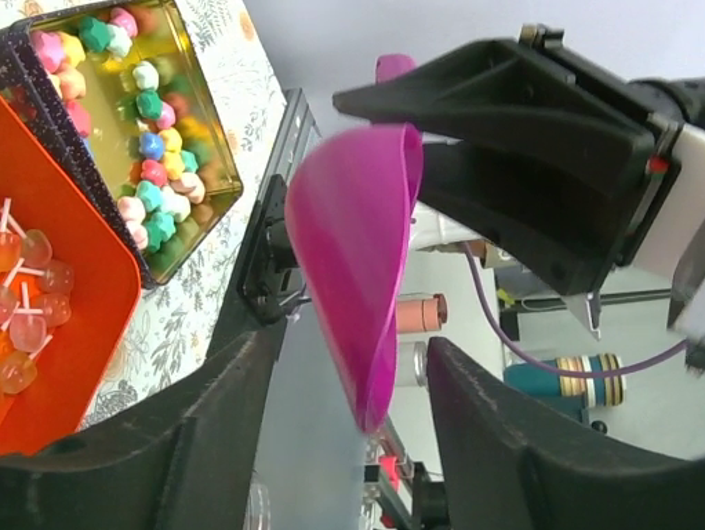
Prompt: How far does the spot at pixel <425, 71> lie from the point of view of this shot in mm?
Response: 238

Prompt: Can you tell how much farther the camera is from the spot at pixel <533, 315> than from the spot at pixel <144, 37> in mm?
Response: 2692

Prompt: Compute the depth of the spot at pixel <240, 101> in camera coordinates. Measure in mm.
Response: 630

